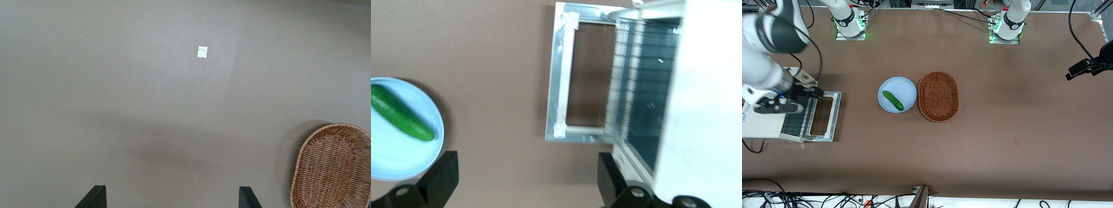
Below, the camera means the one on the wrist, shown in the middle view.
To center on the oven near (x=705, y=108), the arm must translate right.
In the pointing direction, the distance still to close between the jaws and the oven near (x=705, y=108) is 18 cm.
